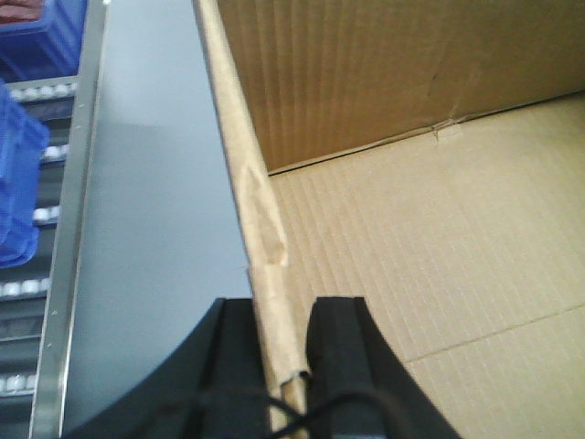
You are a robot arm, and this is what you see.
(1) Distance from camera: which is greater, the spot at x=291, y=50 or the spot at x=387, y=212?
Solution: The spot at x=387, y=212
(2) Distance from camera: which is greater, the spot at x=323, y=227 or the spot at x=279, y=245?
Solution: The spot at x=323, y=227
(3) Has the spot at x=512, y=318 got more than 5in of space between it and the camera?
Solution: Yep
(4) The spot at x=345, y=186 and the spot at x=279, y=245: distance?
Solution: About 9in
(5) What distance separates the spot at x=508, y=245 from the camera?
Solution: About 12in
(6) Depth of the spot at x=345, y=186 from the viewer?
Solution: About 13in
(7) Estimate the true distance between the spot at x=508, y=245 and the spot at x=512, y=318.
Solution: About 2in
